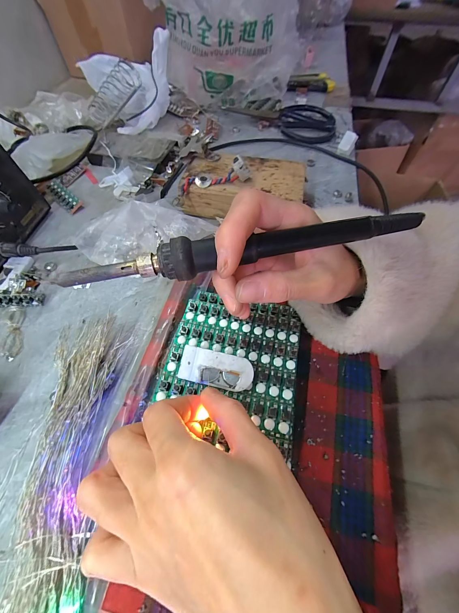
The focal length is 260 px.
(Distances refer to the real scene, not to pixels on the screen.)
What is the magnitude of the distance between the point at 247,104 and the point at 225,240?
494 mm

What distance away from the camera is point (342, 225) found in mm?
143

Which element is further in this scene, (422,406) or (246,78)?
(246,78)

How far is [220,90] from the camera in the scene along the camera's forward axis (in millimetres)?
437

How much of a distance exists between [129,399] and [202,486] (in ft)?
0.41

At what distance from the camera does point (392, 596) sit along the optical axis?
149 millimetres

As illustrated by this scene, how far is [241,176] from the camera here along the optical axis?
0.29 metres

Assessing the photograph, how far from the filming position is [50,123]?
16.89 inches

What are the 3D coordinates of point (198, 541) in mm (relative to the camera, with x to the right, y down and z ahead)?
(-11, 85, 93)

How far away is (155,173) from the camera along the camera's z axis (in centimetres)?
37.3

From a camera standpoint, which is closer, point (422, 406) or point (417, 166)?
point (422, 406)

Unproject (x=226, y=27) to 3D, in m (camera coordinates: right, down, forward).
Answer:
(-0.004, -0.378, 0.348)

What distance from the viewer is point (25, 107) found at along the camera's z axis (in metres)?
0.50

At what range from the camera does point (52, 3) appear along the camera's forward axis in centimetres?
47.3

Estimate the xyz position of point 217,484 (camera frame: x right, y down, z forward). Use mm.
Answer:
(-5, 68, 98)

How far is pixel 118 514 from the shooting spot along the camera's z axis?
0.11m

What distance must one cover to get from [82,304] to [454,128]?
6.228 ft

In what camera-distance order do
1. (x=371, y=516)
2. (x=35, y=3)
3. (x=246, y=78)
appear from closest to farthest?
(x=371, y=516) → (x=246, y=78) → (x=35, y=3)

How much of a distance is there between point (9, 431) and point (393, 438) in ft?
1.30

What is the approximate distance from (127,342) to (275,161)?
277 millimetres

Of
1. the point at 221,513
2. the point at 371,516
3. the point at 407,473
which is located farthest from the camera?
the point at 407,473

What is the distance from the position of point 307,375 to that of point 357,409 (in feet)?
0.14

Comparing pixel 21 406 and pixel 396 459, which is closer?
pixel 21 406
